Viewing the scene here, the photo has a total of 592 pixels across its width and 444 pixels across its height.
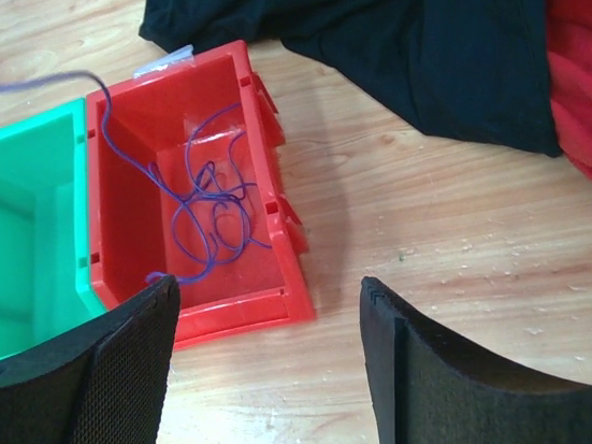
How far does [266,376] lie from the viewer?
305mm

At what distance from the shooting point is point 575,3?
10.71 inches

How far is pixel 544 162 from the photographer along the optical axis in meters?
0.303

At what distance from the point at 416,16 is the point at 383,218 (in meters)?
0.156

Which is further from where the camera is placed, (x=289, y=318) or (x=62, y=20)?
(x=62, y=20)

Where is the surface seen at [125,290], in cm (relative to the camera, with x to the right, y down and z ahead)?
(-10.6, 4.3, 28.5)

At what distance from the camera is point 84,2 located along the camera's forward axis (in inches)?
18.75

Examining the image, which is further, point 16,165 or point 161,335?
point 16,165

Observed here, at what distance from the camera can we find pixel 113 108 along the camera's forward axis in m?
0.323

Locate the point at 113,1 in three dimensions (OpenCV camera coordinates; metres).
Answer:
(-0.185, -0.223, 0.466)

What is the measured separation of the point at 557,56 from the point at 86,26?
42.9 cm

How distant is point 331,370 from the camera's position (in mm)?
296

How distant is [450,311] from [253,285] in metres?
0.133

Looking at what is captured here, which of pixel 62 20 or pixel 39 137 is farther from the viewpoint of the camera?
pixel 62 20

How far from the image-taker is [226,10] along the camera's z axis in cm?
35.4

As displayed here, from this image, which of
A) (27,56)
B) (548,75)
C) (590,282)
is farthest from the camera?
(27,56)

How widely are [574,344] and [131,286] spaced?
10.58 inches

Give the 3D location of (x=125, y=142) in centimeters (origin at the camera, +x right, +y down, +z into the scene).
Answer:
(-12.5, -5.8, 33.7)

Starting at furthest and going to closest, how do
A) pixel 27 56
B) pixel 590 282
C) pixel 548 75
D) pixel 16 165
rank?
1. pixel 27 56
2. pixel 16 165
3. pixel 590 282
4. pixel 548 75

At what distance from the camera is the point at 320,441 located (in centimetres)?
28.3

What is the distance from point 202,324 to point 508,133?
0.221 metres

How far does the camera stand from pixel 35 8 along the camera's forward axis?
495 millimetres

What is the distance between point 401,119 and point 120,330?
0.939ft
